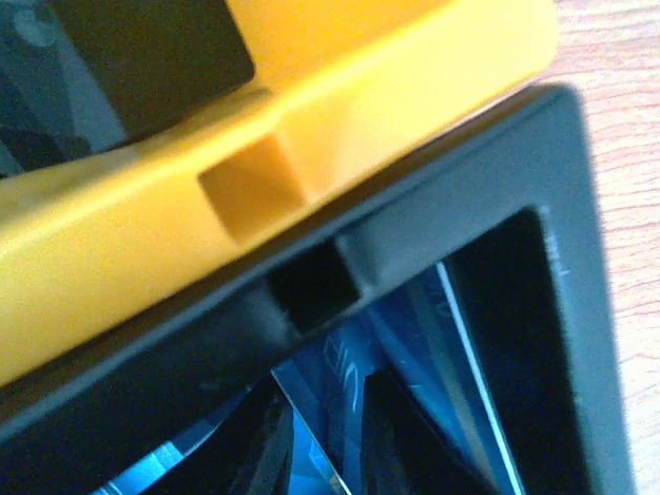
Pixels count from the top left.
Input: What is the depth value of point (x=555, y=179)?
Output: 1.8 inches.
Input: What depth would a depth sensor at the camera report for point (x=643, y=420)?
Output: 8.9 inches.
Input: Camera distance of point (x=632, y=76)?
Output: 6.1 inches.
Input: What is the depth value of point (x=434, y=185)?
Output: 1.5 inches.
